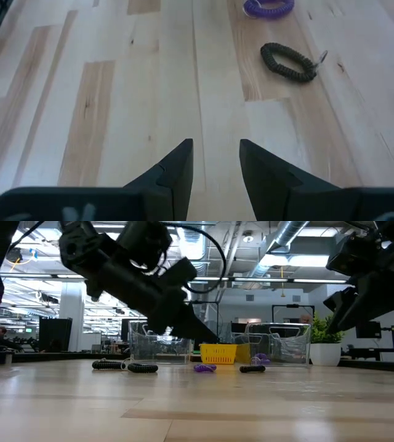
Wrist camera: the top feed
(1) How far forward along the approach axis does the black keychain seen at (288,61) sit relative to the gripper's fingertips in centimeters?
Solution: Roughly 11.8cm ahead of the tips.
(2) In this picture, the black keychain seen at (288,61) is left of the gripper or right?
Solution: Right, judging by the image.
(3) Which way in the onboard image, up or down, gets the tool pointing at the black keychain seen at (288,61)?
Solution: Direction: up.
